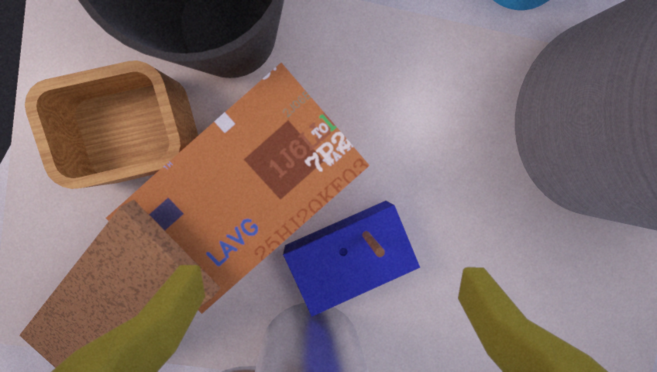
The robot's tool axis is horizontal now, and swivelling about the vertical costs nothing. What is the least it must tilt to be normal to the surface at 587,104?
about 0°

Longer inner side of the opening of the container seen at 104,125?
about 6cm

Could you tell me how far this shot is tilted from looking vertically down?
about 7°

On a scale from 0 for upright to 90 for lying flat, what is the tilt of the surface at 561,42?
about 1°

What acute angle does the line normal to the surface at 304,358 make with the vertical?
about 90°

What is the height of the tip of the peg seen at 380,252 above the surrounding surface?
about 4cm

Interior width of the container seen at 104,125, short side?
about 5cm

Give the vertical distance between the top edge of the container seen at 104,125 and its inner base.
about 3cm

